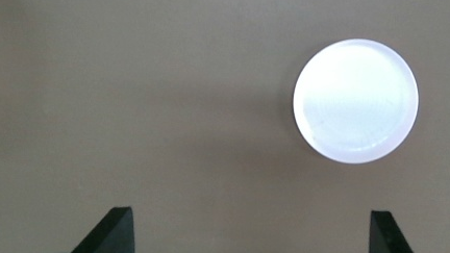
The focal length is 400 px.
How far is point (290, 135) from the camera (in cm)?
61.9
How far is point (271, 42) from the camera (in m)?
0.601
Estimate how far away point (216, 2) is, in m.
0.592
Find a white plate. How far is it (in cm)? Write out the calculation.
Position in the image: (356, 90)
Edges: (294, 101), (418, 101)
Size in pixels = 418 - 294 = 124 px
Physical size ~ 18.4 cm
Depth = focal length * physical size / size in pixels = 400 * 18.4 / 124 = 59.4 cm
